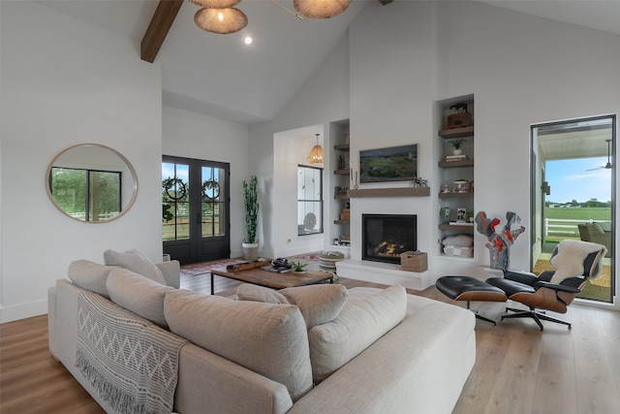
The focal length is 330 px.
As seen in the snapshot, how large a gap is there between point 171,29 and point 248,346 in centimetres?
491

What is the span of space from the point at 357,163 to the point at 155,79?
335cm

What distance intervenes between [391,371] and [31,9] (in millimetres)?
5051

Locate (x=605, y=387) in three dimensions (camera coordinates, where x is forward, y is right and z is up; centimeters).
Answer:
(217, 195, -119)

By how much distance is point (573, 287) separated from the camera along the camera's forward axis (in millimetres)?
2967

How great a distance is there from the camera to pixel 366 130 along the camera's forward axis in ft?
18.0

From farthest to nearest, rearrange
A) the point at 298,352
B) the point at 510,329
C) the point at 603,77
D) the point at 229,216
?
the point at 229,216, the point at 603,77, the point at 510,329, the point at 298,352

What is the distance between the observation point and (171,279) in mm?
3381

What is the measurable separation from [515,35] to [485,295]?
11.5ft

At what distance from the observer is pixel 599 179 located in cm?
386

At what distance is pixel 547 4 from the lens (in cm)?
366

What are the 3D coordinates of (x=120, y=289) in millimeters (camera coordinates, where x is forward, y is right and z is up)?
(1821, -1050, -456)

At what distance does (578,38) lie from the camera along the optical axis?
3887mm

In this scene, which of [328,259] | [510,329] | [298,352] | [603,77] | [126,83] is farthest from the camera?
[328,259]

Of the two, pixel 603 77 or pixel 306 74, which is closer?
pixel 603 77

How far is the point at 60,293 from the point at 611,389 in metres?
3.81

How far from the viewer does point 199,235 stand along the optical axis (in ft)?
21.8

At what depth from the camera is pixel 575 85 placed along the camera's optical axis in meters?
3.91

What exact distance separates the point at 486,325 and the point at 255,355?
116 inches

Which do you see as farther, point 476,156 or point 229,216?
point 229,216

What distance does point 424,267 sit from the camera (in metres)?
4.82

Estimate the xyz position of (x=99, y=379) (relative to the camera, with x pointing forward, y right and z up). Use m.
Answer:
(1.83, -1.17, -0.96)

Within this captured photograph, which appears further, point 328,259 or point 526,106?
point 328,259
